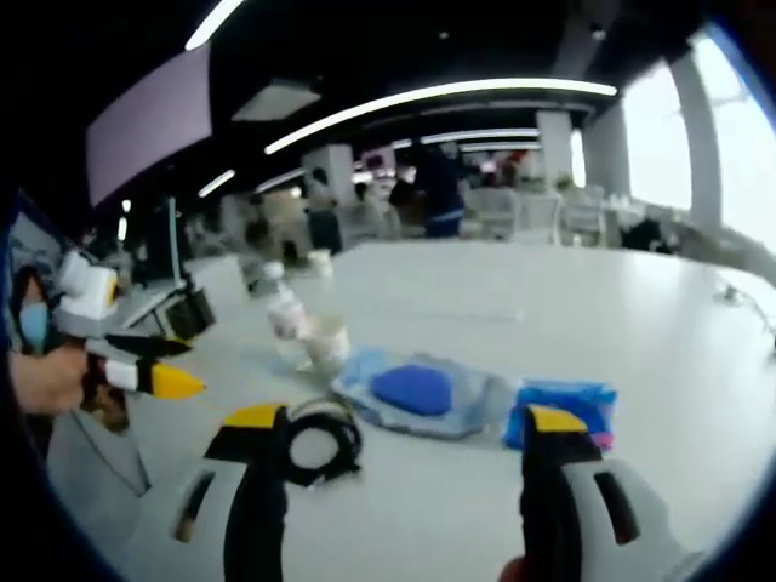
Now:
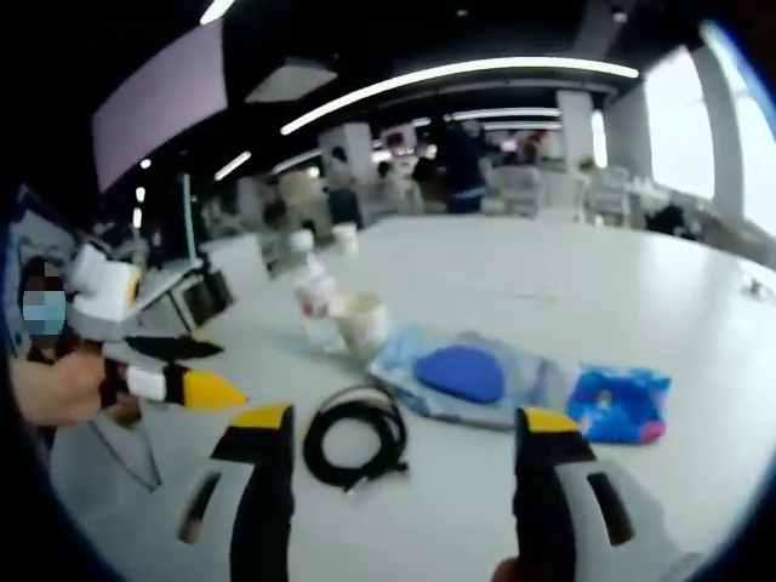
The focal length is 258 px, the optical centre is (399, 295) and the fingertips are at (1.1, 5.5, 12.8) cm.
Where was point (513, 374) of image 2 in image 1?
[461, 389]
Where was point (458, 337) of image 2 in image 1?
[412, 357]
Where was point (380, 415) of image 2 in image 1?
[338, 425]
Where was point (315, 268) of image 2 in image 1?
[286, 295]
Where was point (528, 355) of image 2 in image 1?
[476, 373]
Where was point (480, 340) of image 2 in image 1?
[431, 360]
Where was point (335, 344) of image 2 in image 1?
[303, 363]
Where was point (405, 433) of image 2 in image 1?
[360, 440]
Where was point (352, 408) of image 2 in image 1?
[315, 419]
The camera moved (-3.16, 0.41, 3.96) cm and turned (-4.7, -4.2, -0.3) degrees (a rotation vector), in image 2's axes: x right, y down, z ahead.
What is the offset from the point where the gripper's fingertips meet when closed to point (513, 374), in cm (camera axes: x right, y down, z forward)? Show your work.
In image 1: (461, 389)
Lens distortion: too large to triangulate
Depth by eye ≈ 26.5 cm
Right of the camera ≈ 13.0 cm
Down from the camera ≈ 9.0 cm
From the fingertips = (right, down, depth) − fingertips = (13.0, 9.0, 26.5) − (1.1, 5.5, 12.8) = (11.9, 3.5, 13.7) cm
Between the fingers? no
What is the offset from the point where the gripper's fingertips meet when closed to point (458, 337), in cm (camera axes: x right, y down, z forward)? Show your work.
In image 1: (412, 357)
Lens distortion: small
Without the rotation = (412, 357) rotated by (4.7, 4.2, 0.3) degrees = (430, 335)
Shift in x = 430 − 458 = -28 px
Pixels from centre = 430 − 399 = 31 px
Depth = (focal length × move right − pixels from centre × move ahead) ÷ shift = (258 × (-3.16) − 31 × 3.96) ÷ (-28) = (-815.28 − 122.76) ÷ (-28) = -938.04 ÷ (-28) = 33.5 cm
Right of the camera ≈ 7.9 cm
Down from the camera ≈ 5.6 cm
From the fingertips = (right, down, depth) − fingertips = (7.9, 5.6, 33.5) − (1.1, 5.5, 12.8) = (6.8, 0.1, 20.7) cm
Between the fingers? no
